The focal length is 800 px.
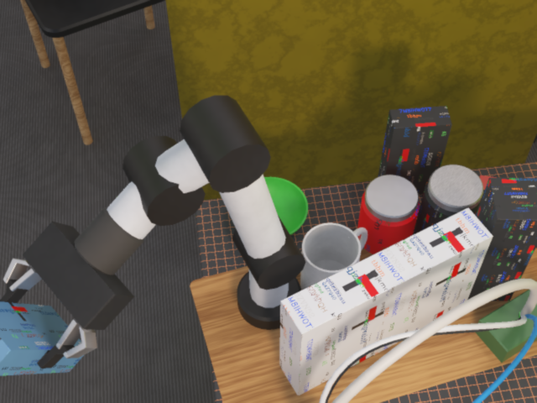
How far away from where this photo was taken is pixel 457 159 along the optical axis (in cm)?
189.9

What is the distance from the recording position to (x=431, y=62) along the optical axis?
162.2cm

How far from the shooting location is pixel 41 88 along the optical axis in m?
2.579

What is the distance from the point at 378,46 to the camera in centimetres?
156.5

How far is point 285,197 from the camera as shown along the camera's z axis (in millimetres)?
1330

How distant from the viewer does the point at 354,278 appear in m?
1.025

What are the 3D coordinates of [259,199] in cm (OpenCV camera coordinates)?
(-1.0, -0.2, 95.0)

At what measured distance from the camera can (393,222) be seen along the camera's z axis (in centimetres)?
119.5

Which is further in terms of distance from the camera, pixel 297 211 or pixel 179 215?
pixel 297 211

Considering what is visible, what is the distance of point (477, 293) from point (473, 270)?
97mm

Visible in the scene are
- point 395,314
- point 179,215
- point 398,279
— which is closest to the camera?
point 179,215

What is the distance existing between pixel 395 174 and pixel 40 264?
0.591 meters

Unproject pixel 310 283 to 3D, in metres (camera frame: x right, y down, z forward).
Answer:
(0.062, 0.122, 1.187)

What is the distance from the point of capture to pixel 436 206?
117.7cm

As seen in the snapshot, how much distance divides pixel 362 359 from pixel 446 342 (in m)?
0.131

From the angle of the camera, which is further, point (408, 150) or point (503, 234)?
point (408, 150)

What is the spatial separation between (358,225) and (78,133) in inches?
56.00

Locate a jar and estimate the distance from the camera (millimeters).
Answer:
(388, 211), 1188 millimeters
